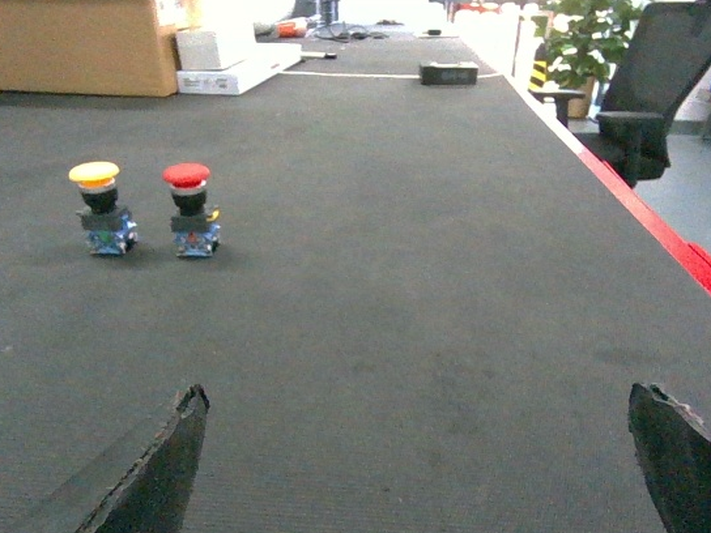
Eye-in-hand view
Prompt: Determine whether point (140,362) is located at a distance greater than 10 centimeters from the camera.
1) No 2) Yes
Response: 2

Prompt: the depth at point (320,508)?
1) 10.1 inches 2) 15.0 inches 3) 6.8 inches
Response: 1

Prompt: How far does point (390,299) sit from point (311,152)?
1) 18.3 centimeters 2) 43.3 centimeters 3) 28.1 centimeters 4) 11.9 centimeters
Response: 2

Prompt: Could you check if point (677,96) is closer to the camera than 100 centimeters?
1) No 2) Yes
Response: 1

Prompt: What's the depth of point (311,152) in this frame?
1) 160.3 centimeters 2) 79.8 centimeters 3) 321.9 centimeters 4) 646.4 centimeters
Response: 2

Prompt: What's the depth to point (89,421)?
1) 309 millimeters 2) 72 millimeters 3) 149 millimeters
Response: 1

